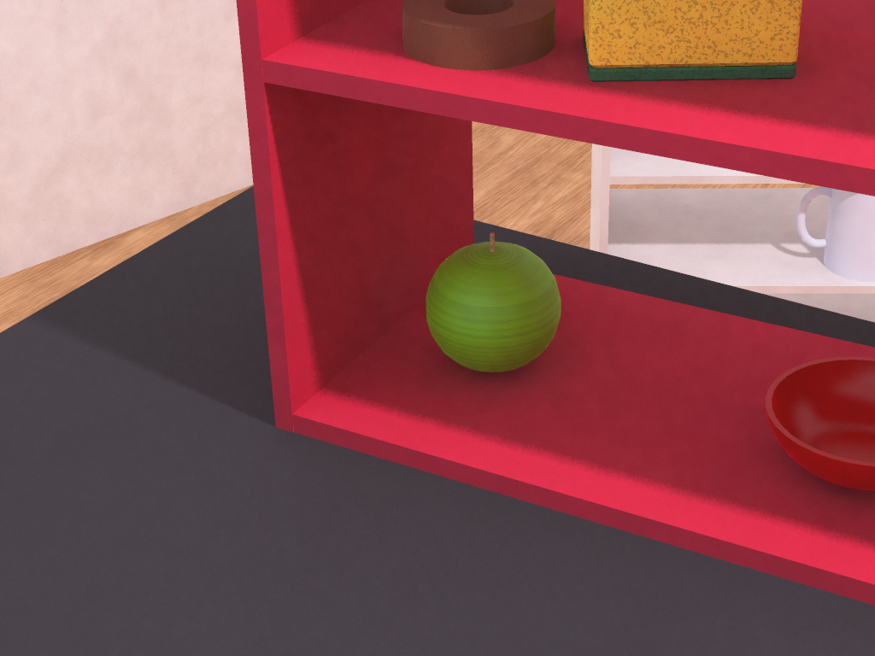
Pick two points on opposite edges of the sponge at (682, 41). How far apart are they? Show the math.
Actual size ~ 9.1 cm
Opposite edges: (584, 41), (798, 41)
Size in the image = 798 - 584 = 214 px
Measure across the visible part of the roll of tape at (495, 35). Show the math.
Actual size ~ 6.8 cm
Opposite edges: (403, 35), (554, 35)
Size in the image = 554 - 403 = 151 px
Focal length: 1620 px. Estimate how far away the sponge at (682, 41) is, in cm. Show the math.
Distance from the camera = focal length * actual size / size in the image = 1620 * 9.1 / 214 = 68.9 cm
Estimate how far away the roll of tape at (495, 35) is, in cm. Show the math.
Distance from the camera = focal length * actual size / size in the image = 1620 * 6.8 / 151 = 73.0 cm
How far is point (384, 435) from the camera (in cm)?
81.4
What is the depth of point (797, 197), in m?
2.035
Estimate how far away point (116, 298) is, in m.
0.971
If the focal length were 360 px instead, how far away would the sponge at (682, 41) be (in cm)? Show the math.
Distance from the camera = focal length * actual size / size in the image = 360 * 9.1 / 214 = 15.3 cm
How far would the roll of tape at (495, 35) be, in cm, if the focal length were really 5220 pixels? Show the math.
Distance from the camera = focal length * actual size / size in the image = 5220 * 6.8 / 151 = 235.1 cm
